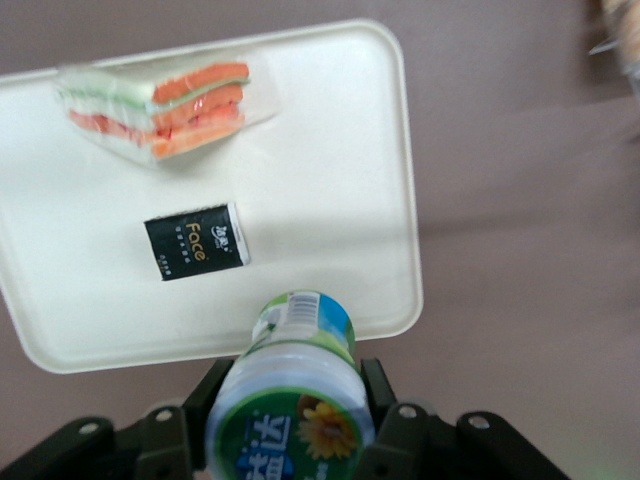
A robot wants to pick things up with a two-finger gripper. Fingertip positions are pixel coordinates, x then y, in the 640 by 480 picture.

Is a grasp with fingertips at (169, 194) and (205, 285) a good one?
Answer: Yes

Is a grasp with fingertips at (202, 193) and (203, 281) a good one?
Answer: Yes

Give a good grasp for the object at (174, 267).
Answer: [[190, 196], [213, 278]]

